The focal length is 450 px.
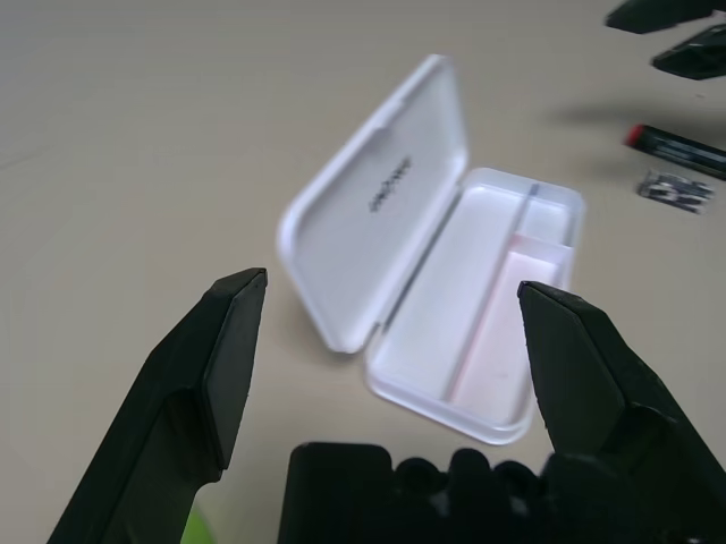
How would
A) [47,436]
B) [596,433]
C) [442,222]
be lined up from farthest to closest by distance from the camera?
[442,222]
[47,436]
[596,433]

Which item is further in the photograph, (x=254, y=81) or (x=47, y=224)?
(x=254, y=81)

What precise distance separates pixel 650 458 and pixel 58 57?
70.6cm

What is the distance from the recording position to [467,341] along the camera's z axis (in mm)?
241

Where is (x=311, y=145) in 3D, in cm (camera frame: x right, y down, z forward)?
(-4.3, -10.9, 38.2)

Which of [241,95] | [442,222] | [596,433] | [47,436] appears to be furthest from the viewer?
[241,95]

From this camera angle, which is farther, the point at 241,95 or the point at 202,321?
the point at 241,95

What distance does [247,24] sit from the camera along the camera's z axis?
1.930 ft

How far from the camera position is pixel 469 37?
52.1cm

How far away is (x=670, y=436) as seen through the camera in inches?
2.78

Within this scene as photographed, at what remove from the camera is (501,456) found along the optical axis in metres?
0.203

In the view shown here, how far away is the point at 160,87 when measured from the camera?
0.478 meters

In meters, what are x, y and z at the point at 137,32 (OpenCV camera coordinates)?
(-0.299, -0.322, 0.595)

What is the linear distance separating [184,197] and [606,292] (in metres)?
0.301

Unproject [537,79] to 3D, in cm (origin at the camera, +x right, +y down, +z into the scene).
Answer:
(17.5, -19.3, 44.5)

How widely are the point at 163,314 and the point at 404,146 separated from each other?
0.576 ft

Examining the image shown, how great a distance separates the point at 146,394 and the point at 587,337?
0.083 metres

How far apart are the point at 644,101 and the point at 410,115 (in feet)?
0.909

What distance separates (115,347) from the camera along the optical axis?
0.255 m

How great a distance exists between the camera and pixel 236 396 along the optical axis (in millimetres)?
95

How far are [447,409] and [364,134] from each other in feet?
0.469

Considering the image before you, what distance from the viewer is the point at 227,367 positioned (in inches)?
3.52

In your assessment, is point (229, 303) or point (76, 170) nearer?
point (229, 303)
